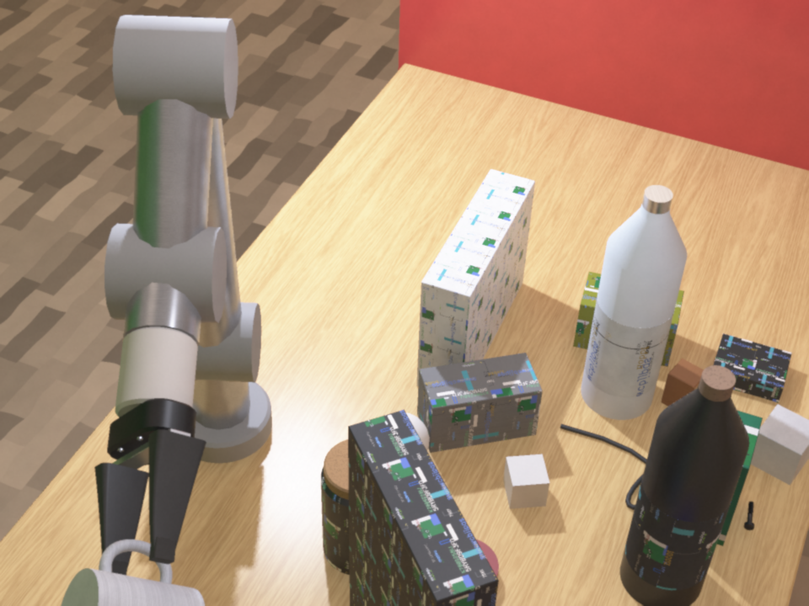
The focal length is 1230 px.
What's the camera's distance to the box seen at [476, 273]?
I'd say 1.41 meters.

What's the camera's distance to the mug seen at [127, 587]?
0.96 meters.

Which of the two, the spot at pixel [463, 378] or the spot at pixel [674, 500], is further from the camera?
The farther one is the spot at pixel [463, 378].

Camera-to-spot at pixel [442, 65] range?
The camera is 2.02 meters from the spot at pixel [442, 65].

Can you estimate how far the box seen at [476, 273] is from the spot at pixel [345, 545]?
Roughly 0.35 meters.

Depth-wise, which is further back, the spot at pixel [504, 151] or the spot at pixel [441, 368]?
The spot at pixel [504, 151] sits farther back.

Give me the direct distance from the spot at pixel [463, 378] to the mug seen at [127, 587].
I'd say 0.56 meters.

